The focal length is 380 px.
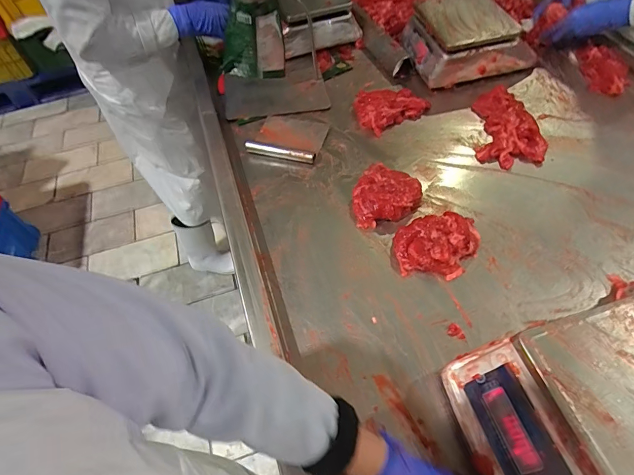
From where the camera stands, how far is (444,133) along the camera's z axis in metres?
0.84

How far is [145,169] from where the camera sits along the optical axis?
1.34 meters

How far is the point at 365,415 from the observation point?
20.31 inches

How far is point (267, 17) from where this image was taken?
32.10 inches

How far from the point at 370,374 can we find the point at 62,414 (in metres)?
0.43

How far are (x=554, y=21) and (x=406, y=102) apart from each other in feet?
1.43

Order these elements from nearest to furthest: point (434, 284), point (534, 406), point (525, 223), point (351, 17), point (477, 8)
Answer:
point (534, 406) → point (434, 284) → point (525, 223) → point (477, 8) → point (351, 17)

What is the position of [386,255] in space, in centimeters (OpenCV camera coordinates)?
(12.2, 3.1, 66.3)

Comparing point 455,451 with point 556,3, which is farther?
point 556,3

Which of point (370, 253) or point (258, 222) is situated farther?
point (258, 222)

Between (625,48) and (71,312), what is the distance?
1.22 m

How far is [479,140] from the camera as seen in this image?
2.709ft

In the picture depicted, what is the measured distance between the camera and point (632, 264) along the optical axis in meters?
0.64

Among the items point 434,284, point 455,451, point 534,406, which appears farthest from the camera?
point 434,284

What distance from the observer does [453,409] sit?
19.34 inches

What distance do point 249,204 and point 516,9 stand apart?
0.97 metres

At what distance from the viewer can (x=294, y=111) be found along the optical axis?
90.7 centimetres

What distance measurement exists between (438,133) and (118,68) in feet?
2.62

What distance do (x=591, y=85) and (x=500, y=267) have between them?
57.2 cm

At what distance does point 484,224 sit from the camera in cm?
68.9

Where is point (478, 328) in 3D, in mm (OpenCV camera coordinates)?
(249, 141, 588)

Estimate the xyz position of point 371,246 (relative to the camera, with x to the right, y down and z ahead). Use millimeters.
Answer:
(97, 16, 676)

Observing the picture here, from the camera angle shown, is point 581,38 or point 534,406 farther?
point 581,38
